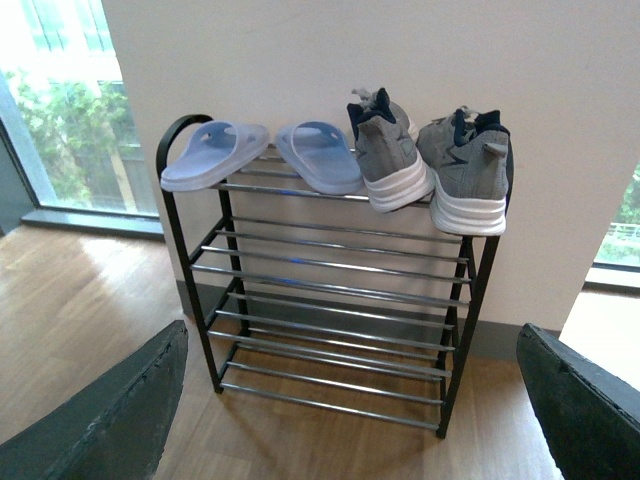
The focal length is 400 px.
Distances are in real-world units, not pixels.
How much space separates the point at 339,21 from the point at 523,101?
0.951 feet

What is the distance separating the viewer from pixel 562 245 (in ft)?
2.244

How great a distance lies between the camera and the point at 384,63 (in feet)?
1.912

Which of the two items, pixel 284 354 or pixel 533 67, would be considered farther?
pixel 284 354

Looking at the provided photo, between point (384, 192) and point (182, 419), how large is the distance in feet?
2.159

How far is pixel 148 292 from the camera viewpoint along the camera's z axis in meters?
1.170

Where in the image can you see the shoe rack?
(330,301)

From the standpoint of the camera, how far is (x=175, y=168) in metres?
0.558

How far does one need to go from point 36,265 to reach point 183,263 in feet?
2.959

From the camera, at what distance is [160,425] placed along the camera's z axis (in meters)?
0.085

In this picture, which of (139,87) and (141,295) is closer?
(139,87)

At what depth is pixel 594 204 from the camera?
632mm

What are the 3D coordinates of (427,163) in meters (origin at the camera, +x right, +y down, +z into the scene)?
(0.125, -0.095, 0.464)

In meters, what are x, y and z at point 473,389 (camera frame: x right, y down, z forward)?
(0.333, 0.315, 0.862)

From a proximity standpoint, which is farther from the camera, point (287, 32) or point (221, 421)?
point (221, 421)

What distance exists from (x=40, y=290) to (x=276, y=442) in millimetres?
902

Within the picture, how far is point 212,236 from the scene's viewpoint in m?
0.759

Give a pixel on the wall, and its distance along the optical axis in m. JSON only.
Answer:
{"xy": [301, 60], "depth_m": 0.607}

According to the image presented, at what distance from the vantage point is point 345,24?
0.568 metres
